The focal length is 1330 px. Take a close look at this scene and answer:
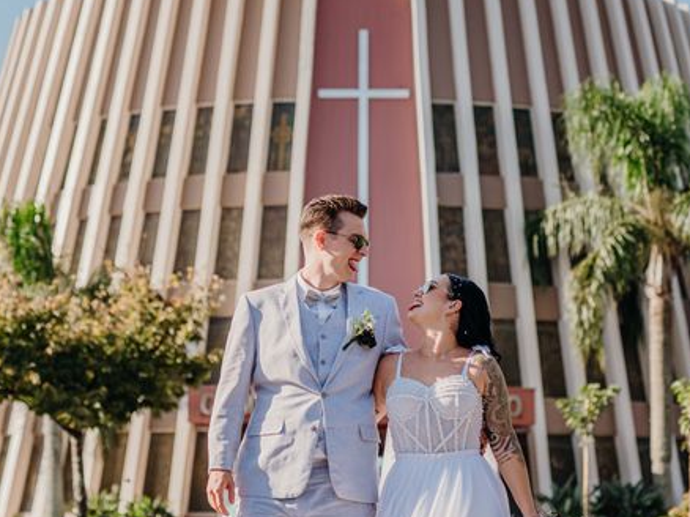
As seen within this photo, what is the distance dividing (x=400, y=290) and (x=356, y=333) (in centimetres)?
2665

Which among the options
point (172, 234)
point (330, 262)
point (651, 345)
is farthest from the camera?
point (172, 234)

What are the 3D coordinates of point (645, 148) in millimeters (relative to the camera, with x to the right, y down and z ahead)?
(6001, -2189, 26574)

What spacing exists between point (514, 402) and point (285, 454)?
24.2 meters

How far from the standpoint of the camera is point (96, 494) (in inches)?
1240

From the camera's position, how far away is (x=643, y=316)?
32.6m

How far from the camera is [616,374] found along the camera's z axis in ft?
104

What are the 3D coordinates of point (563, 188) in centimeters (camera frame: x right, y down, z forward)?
(550, -177, 3350)

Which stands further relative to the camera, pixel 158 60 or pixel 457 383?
pixel 158 60

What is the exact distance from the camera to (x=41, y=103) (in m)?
38.0

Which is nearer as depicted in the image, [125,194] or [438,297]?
[438,297]

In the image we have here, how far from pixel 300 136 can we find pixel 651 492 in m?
12.5

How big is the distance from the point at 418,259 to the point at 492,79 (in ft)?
18.1

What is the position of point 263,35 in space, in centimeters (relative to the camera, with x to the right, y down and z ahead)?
(-211, -579, 3466)

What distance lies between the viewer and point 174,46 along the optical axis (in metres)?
35.8

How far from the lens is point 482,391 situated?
20.9 ft

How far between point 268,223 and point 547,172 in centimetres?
710

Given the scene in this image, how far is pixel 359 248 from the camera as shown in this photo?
606cm

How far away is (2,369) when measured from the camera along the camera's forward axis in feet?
76.6

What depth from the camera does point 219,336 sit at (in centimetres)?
3260

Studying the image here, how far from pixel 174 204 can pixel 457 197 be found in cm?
715

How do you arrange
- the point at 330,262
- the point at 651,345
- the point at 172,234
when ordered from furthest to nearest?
the point at 172,234 → the point at 651,345 → the point at 330,262

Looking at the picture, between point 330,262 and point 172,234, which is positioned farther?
point 172,234
